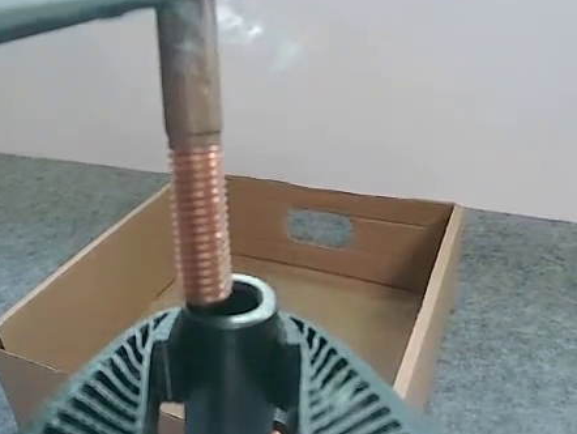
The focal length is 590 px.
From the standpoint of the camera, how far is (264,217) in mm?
381

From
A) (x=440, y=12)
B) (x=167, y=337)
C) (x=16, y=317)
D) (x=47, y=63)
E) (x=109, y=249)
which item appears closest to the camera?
(x=167, y=337)

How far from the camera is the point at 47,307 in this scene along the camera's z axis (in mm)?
292

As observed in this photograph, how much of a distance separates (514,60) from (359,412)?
354 millimetres

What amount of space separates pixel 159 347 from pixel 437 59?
0.350 meters

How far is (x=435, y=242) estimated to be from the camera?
33.5 cm

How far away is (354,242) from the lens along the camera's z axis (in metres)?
0.360

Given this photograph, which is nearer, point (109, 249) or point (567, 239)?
point (109, 249)

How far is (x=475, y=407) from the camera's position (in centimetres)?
29.9

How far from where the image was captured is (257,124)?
0.487 meters

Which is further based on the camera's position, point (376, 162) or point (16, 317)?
point (376, 162)

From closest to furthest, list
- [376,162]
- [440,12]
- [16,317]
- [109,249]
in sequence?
[16,317] < [109,249] < [440,12] < [376,162]

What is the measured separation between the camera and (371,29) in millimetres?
415

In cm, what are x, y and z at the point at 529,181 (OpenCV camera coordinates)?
(17.0, -2.6, 42.4)

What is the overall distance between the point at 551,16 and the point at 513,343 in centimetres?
20.2

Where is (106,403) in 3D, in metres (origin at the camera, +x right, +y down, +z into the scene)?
(-0.028, 0.029, 0.092)

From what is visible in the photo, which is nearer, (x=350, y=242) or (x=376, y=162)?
(x=350, y=242)

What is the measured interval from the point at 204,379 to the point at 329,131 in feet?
1.219

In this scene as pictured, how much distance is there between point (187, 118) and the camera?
97 millimetres

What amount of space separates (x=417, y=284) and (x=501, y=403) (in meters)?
0.083

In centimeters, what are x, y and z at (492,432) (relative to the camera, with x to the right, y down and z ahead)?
(9.6, 10.1, 28.6)

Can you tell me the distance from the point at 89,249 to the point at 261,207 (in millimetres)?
112

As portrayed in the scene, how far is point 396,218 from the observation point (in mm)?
334
